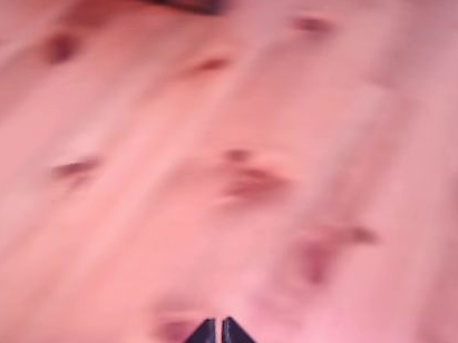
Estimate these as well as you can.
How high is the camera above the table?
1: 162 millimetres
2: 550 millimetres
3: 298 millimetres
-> 3: 298 millimetres
